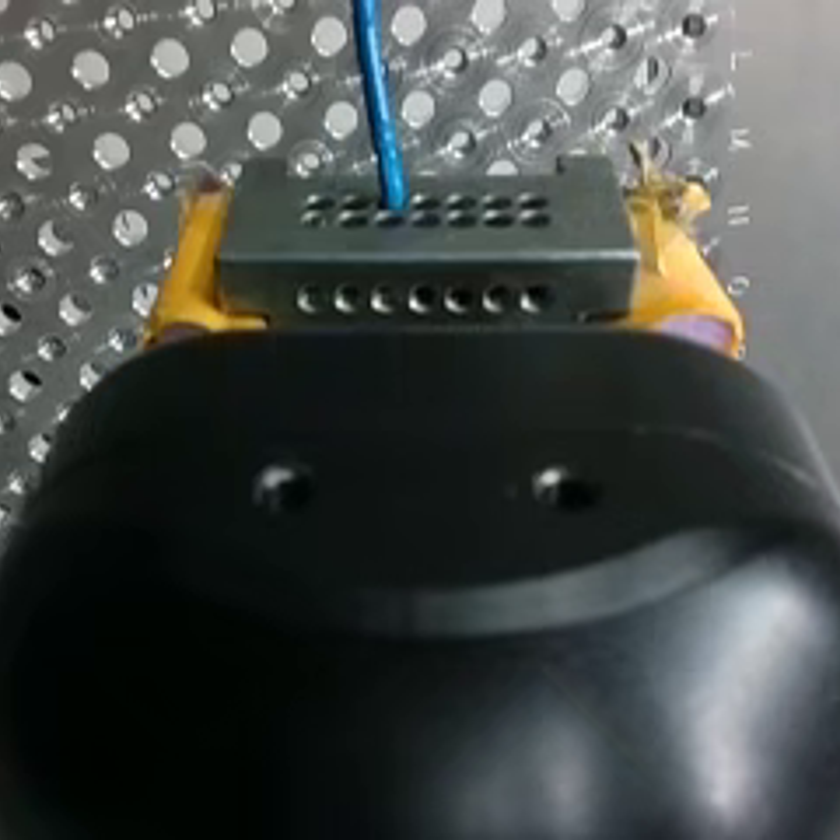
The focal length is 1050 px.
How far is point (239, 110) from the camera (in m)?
0.27
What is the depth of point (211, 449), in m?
0.08
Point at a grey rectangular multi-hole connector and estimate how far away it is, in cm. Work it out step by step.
Position in the image: (505, 250)
Edges: (221, 243), (631, 239)
Span in the image = √((631 − 221)² + (243 − 239)²) = 410 px
True span ≈ 4.9 cm
Distance = focal length × true span ÷ span in the image = 1050 × 4.9 ÷ 410 = 12.5 cm
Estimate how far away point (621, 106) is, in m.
0.28
